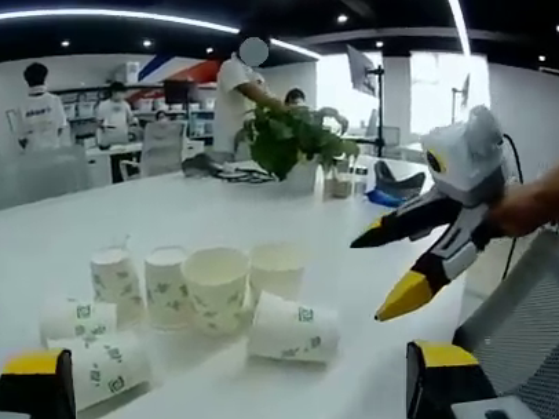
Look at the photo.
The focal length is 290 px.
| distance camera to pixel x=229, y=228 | 64 centimeters |
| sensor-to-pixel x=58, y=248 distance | 48 centimeters |
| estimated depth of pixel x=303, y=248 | 55 centimeters |
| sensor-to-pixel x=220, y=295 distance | 28 centimeters |
